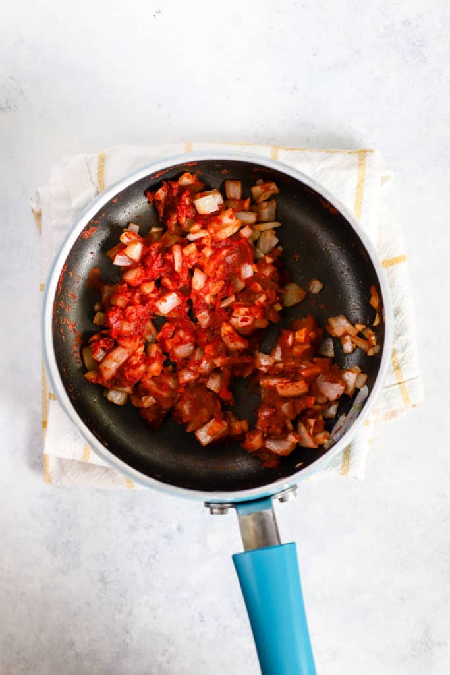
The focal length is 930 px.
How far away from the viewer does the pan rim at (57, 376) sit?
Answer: 520 millimetres.
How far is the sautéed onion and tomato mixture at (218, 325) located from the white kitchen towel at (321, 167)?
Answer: 116 millimetres.
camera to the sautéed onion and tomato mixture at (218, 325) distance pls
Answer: 560 millimetres.
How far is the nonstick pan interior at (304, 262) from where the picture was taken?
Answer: 569 millimetres.
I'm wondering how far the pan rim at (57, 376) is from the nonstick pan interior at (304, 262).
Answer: 165 millimetres.
